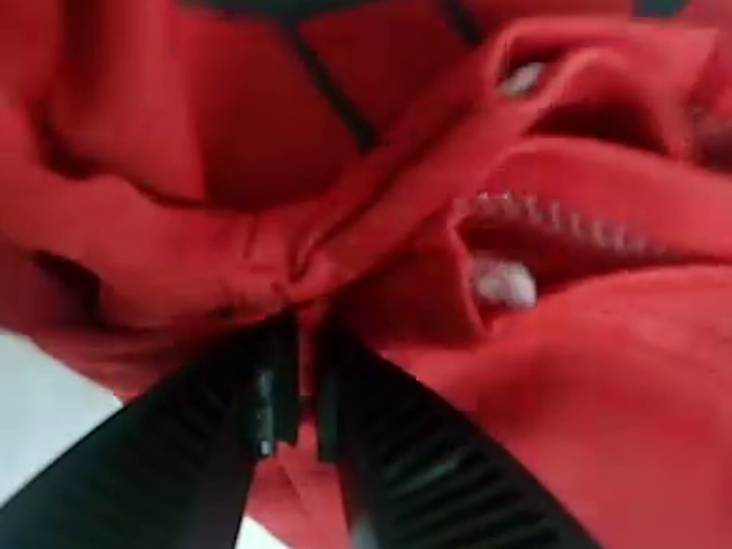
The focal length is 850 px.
Question: Can you estimate how far point (343, 197) is from point (638, 197) in centimetres?
Answer: 4.2 cm

Question: Is point (689, 548) nearer to the point the photo was taken from than point (89, 265)? Reply YES or NO.
Answer: NO

Question: Say the depth of point (220, 55). (in centimetres)
Answer: 11.8 cm

Question: What's the range from the camera to point (704, 252) in centimetres?
Answer: 12.9 cm

Question: Say whether point (343, 197) is located less than 9 cm from the camera that shot this. Reply YES or NO.
Answer: NO

Question: What's the depth to point (326, 428) in centimetres?
Answer: 12.4 cm

Question: please estimate depth for point (638, 197)
(in centimetres)
Answer: 12.3 cm

